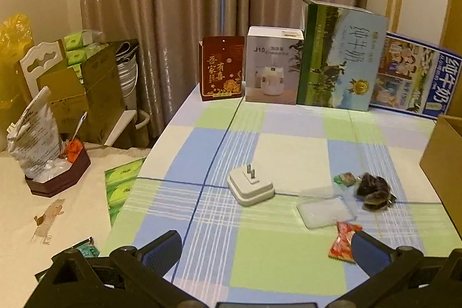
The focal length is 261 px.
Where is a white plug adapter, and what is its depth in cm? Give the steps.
Location: (251, 187)
Edge pixels: (243, 165), (257, 203)
Apparent span = √((257 − 243)² + (203 − 165)²) = 40 px
True span ≈ 6.7 cm
Distance from the camera = focal length × true span ÷ apparent span = 261 × 6.7 ÷ 40 = 43.7 cm
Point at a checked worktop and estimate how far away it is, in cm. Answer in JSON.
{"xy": [284, 262], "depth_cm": 33.2}
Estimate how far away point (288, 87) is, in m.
0.643
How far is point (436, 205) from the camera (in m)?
0.423
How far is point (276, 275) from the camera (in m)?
0.315
